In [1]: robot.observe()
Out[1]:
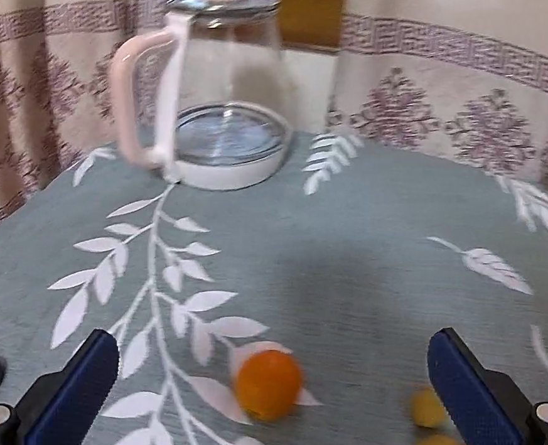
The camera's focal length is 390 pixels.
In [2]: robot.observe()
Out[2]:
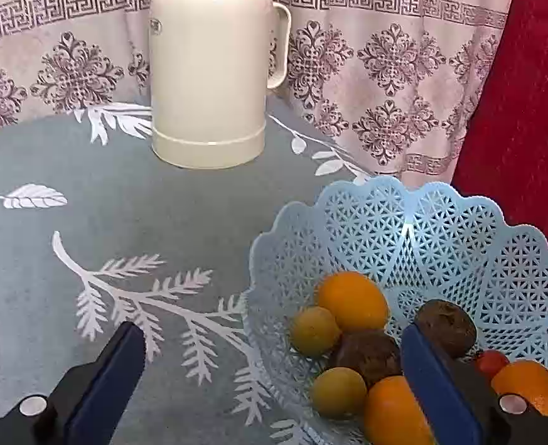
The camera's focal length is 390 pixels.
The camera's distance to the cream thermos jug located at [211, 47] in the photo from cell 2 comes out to 32 cm.
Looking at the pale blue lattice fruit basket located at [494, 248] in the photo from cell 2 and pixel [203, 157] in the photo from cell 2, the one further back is pixel [203, 157] in the photo from cell 2.
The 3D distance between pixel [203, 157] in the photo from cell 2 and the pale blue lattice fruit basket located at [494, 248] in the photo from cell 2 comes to 27 cm.
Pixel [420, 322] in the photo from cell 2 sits 21 cm from the camera.
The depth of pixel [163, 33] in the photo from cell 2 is 31 cm.
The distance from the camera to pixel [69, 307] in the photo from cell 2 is 22 cm.
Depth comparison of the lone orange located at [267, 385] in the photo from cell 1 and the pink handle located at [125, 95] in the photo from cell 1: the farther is the pink handle.
